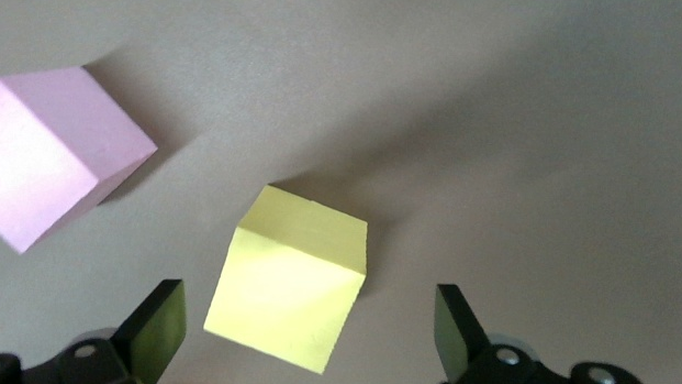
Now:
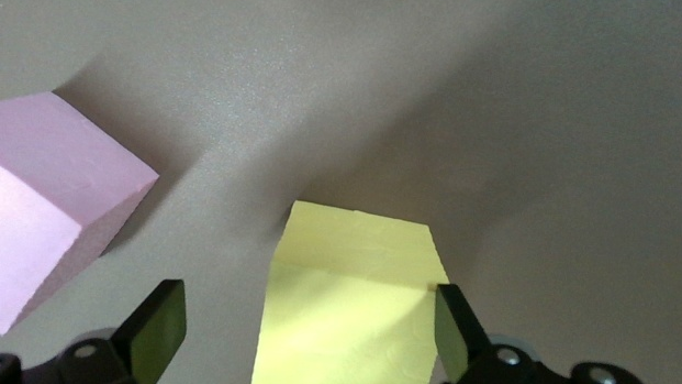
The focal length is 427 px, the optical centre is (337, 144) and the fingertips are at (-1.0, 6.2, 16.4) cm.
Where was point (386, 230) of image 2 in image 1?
[331, 220]
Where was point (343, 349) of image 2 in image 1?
[279, 301]
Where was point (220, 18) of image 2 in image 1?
[227, 33]
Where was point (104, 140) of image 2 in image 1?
[119, 113]
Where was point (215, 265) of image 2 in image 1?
[191, 228]
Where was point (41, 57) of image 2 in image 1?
[77, 38]
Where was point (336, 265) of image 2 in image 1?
[286, 240]
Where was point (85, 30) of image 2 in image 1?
[116, 23]
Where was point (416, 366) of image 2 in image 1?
[331, 324]
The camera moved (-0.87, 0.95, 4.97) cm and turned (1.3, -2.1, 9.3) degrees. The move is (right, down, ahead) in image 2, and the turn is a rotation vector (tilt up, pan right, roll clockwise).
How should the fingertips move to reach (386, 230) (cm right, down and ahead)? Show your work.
Same point in image 1: (331, 220)
Lens distortion: small
Without the rotation = (331, 220) rotated by (-1.3, 2.1, -9.3) degrees = (360, 229)
Shift in x = 360 − 386 = -26 px
Pixels from centre = 360 − 337 = 23 px
Depth = (focal length × move right − pixels from centre × move ahead) ÷ shift = (427 × (-0.87) − 23 × 4.97) ÷ (-26) = (-371.49 − 114.31) ÷ (-26) = -485.8 ÷ (-26) = 18.7 cm
Right of the camera = (x − centre x) × depth ÷ focal length = (386 − 337) × 18.7 ÷ 427 = 2.1 cm
Down from the camera = (y − centre y) × depth ÷ focal length = (230 − 144) × 18.7 ÷ 427 = 3.8 cm
From the fingertips = (right, down, depth) − fingertips = (2.1, 3.8, 18.7) − (-1.0, 6.2, 16.4) = (3.1, -2.4, 2.3) cm
Between the fingers? no
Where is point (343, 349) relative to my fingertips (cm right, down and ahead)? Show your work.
Same point in image 1: (279, 301)
Lens distortion: small
Without the rotation = (279, 301) rotated by (-1.3, 2.1, -9.3) degrees = (321, 318)
Shift in y = 318 − 349 = -31 px
Pixels from centre = 318 − 144 = 174 px
Depth = (focal length × move down − pixels from centre × move ahead) ÷ shift = (427 × 0.95 − 174 × 4.97) ÷ (-31) = (405.65 − 864.78) ÷ (-31) = -459.13 ÷ (-31) = 14.8 cm
Right of the camera = (x − centre x) × depth ÷ focal length = (343 − 337) × 14.8 ÷ 427 = 0.2 cm
Down from the camera = (y − centre y) × depth ÷ focal length = (349 − 144) × 14.8 ÷ 427 = 7.1 cm
From the fingertips = (right, down, depth) − fingertips = (0.2, 7.1, 14.8) − (-1.0, 6.2, 16.4) = (1.2, 0.9, -1.6) cm
Between the fingers? yes
